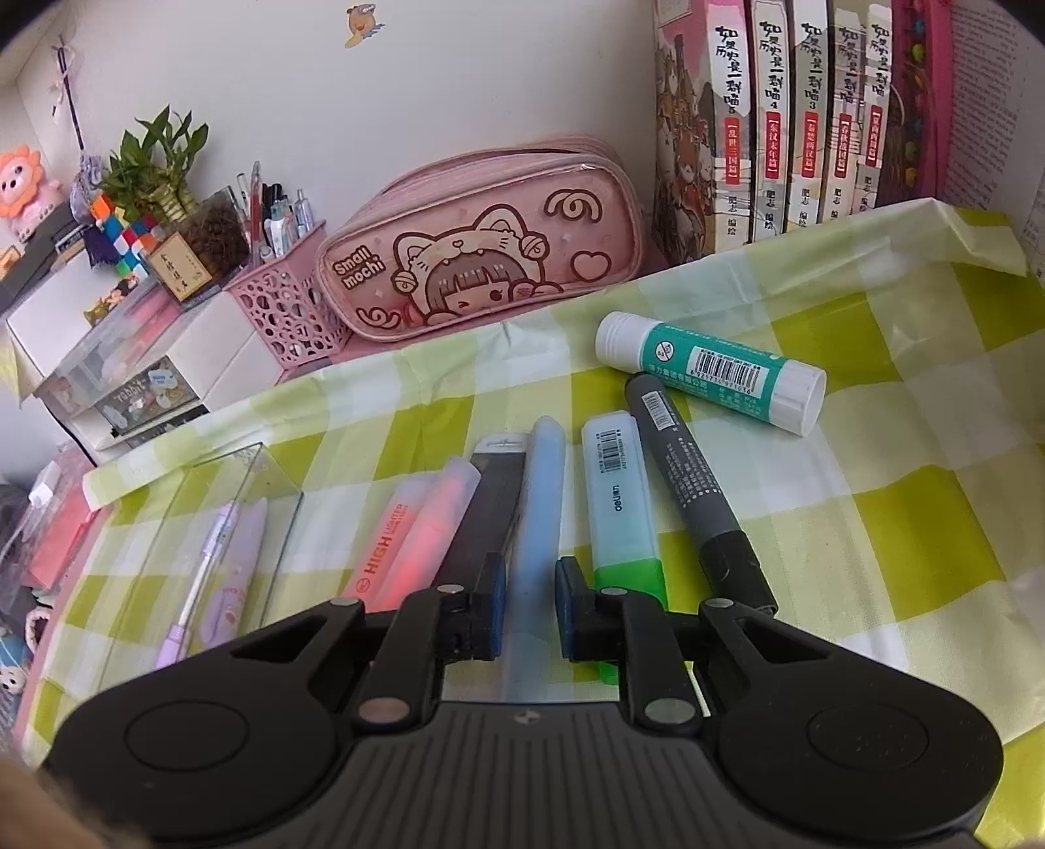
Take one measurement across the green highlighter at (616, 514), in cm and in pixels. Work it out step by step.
Physical size ≈ 2.4 cm
Edge pixels: (588, 519), (651, 508)
Apparent size = √((651 - 588)² + (519 - 508)²) = 64 px
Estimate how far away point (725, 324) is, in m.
0.227
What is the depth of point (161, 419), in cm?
32.7
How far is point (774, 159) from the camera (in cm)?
16.5
